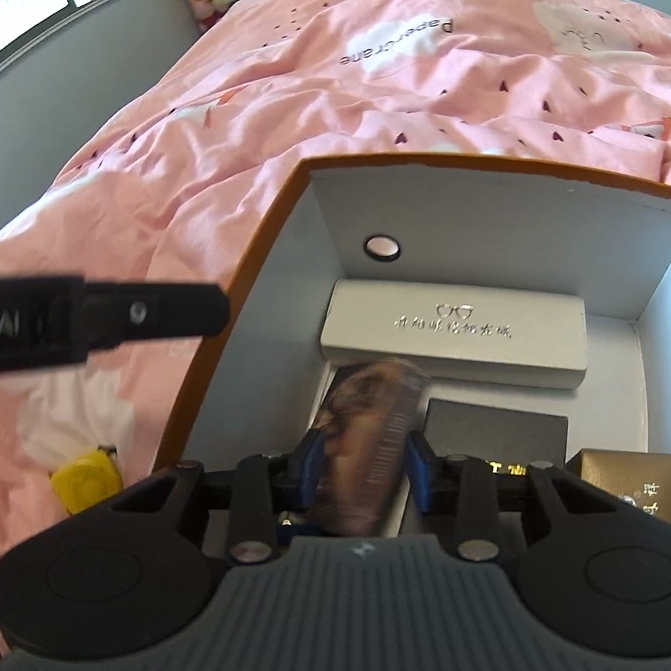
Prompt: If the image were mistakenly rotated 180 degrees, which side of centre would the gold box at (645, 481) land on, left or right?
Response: left

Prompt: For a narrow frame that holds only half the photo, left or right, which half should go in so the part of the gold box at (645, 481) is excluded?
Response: left

